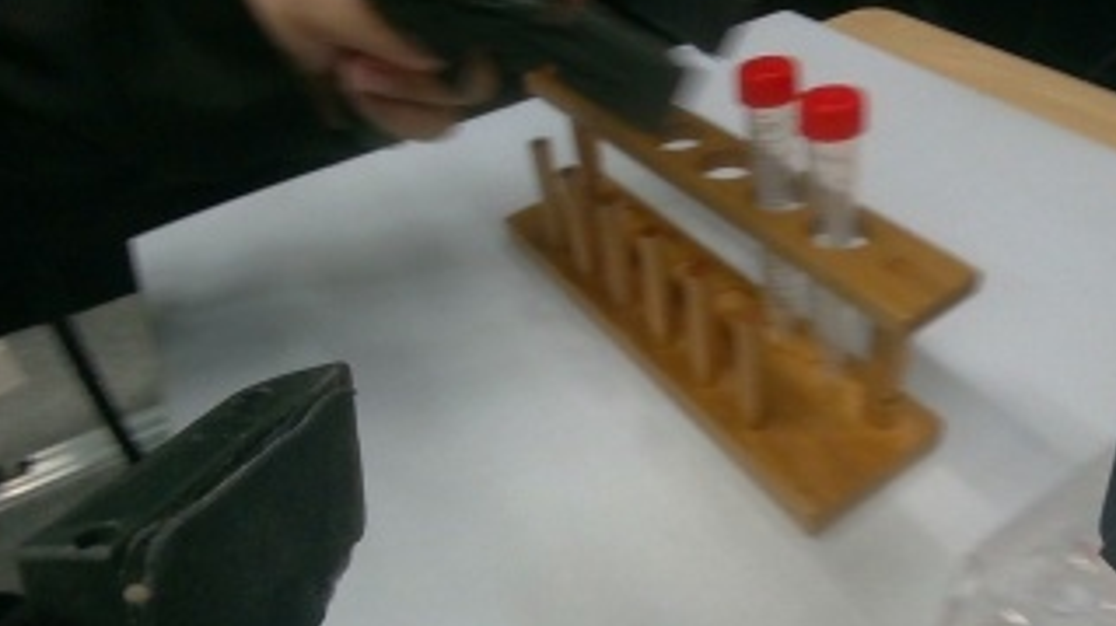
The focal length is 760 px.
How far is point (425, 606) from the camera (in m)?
0.27
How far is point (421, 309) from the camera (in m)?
0.39
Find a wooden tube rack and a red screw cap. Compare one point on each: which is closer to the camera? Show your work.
Wooden tube rack: at (820, 428), depth ≈ 28.8 cm
Red screw cap: at (771, 71), depth ≈ 24.6 cm
Comparison: 24.6 < 28.8
Closer to the camera: red screw cap
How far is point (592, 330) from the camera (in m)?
0.36
